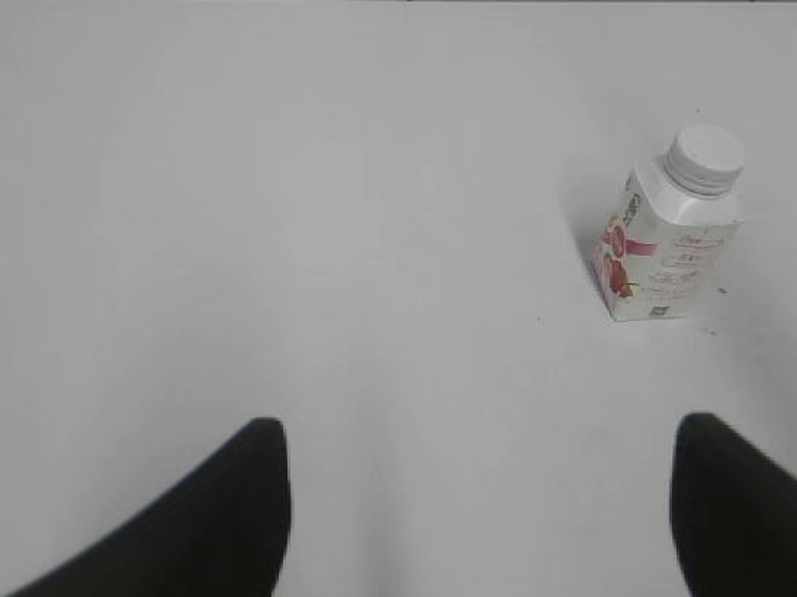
Which way, right or left, should a helper shove the white cap located at (x=704, y=157), as seen by the camera, so the gap between it and the gripper grows?

right

Panning which way, right or left, would bring the white cap located at (x=704, y=157) through the centre of the view before it exits?

right

